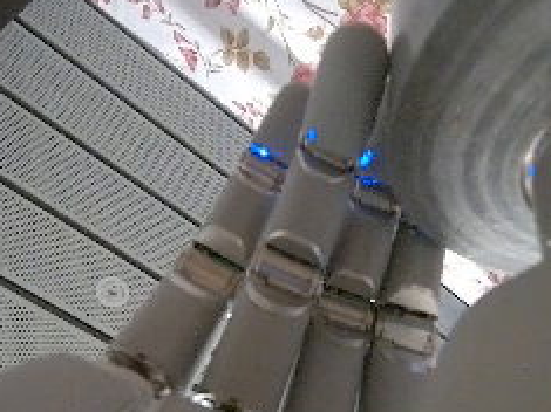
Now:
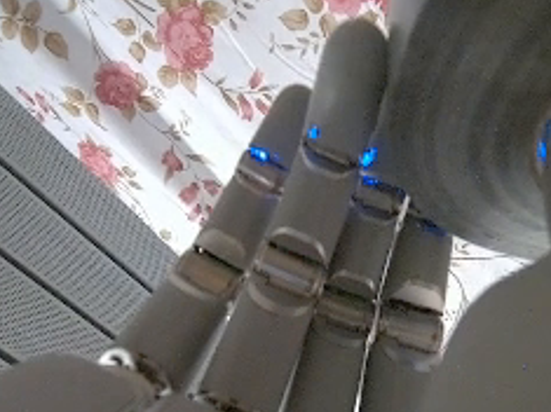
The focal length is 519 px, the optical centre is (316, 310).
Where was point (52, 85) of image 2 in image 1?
[260, 94]
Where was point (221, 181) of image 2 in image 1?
hidden
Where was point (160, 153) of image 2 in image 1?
hidden
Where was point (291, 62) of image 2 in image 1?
hidden
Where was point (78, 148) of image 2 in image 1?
hidden
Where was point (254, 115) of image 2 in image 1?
hidden
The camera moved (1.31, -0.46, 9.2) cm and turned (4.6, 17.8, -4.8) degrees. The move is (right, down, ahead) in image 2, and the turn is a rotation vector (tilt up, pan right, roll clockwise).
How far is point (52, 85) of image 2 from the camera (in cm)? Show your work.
In image 1: (260, 94)
Lens distortion: small, but non-square pixels can throw off triangulation
Depth by eye: about 49.5 cm
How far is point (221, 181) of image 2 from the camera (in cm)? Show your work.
In image 1: hidden, so can't triangulate
Depth by eye: about 54.4 cm
